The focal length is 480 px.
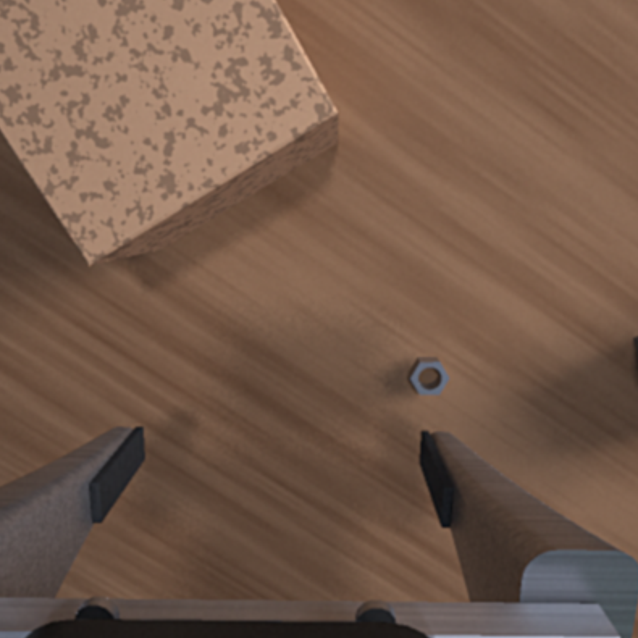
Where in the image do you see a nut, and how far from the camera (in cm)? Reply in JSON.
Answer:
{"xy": [428, 386], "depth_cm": 18.7}

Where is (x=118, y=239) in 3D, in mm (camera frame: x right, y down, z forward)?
(-52, -21, 127)

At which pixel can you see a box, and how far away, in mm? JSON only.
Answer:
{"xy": [105, 26], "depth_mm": 115}

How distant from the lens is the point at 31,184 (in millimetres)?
179

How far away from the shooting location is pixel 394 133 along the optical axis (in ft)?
0.556

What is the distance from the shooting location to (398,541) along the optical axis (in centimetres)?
20.7

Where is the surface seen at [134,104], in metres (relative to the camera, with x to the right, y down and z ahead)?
(-0.046, -0.054, 0.119)

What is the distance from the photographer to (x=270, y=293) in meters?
0.185

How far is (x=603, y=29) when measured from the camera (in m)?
0.159

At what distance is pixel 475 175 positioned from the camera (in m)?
0.172

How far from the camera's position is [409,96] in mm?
166

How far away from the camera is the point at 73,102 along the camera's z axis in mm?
119
